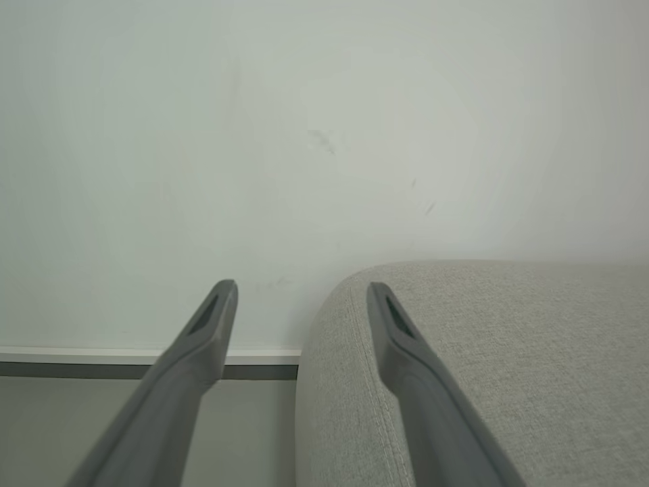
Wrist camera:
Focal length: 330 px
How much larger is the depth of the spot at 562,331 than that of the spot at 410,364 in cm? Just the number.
17.0
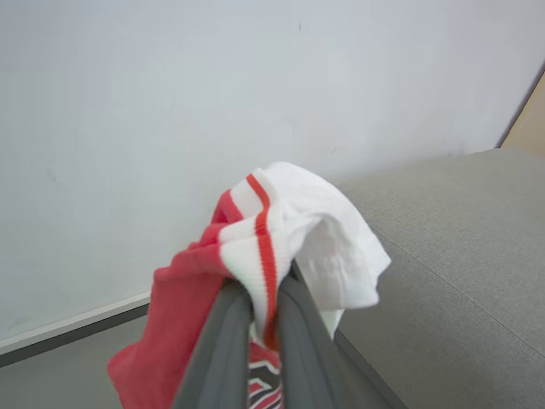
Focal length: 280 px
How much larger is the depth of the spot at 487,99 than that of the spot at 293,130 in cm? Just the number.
45.9
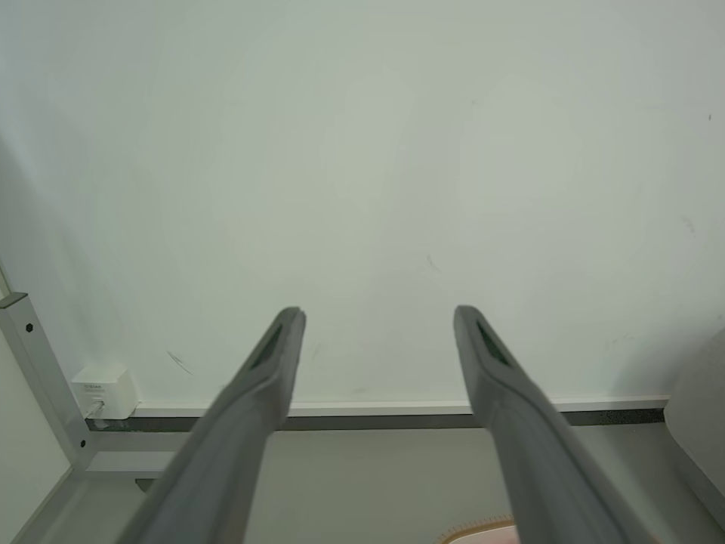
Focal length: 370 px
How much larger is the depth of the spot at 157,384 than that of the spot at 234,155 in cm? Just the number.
17.5
